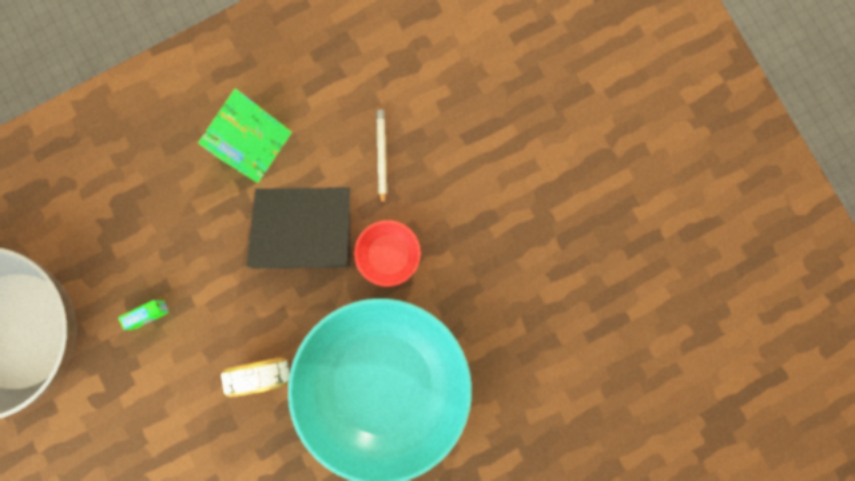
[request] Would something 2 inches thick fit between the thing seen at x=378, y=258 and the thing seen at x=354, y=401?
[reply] Nope
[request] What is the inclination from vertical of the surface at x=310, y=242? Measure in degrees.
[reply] 66
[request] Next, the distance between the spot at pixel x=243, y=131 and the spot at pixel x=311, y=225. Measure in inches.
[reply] 6
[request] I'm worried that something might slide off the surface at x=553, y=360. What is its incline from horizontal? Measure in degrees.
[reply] 0
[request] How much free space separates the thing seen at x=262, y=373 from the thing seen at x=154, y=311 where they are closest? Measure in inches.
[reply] 5
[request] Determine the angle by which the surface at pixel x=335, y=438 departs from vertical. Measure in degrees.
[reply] 47
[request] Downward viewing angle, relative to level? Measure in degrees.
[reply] 85
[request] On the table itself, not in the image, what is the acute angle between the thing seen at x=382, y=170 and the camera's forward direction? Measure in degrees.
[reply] 2
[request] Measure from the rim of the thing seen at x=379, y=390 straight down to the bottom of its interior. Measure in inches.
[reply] 3
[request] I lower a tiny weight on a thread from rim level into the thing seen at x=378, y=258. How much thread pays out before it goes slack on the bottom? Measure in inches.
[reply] 1
